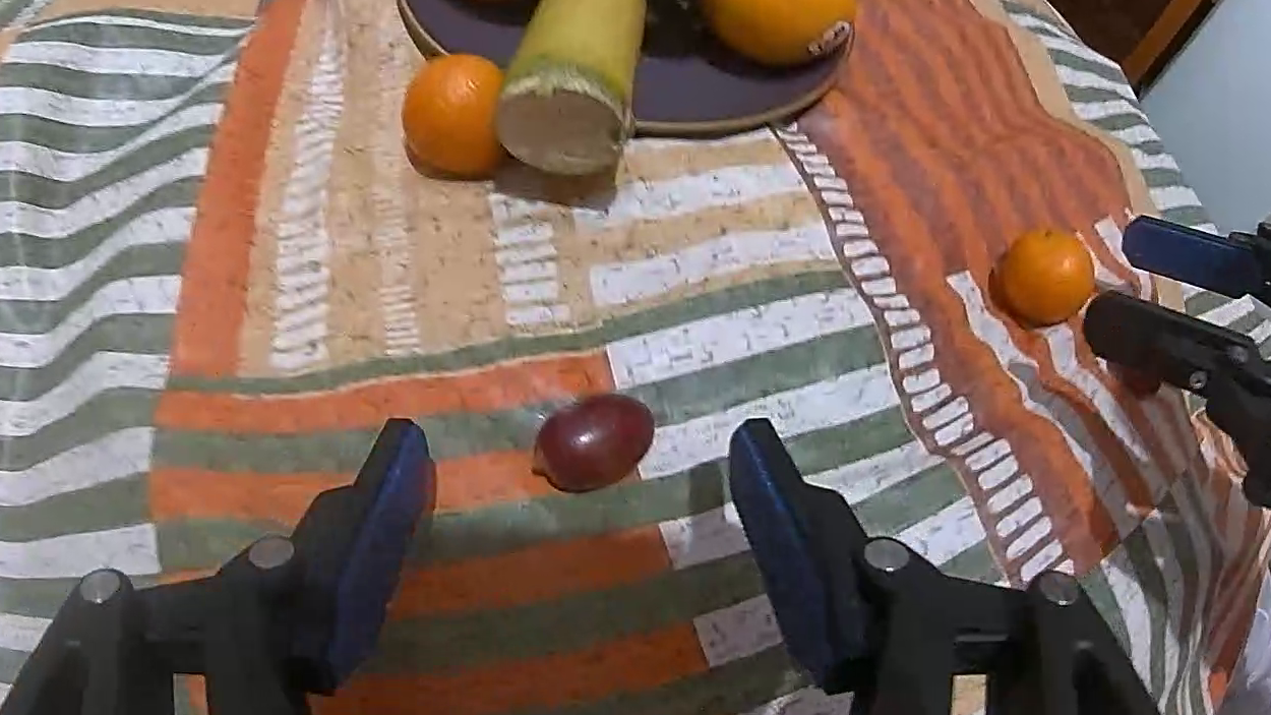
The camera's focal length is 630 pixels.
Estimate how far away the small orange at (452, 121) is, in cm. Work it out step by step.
Physical size ≈ 3.5 cm
Endpoints: (452, 55), (452, 174)
Size in pixels = 174 − 55 = 119 px
Distance from the camera = focal length × physical size / size in pixels = 630 × 3.5 / 119 = 18.5 cm
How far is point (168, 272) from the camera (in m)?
0.15
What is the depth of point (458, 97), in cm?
17.0
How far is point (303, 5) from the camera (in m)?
0.24
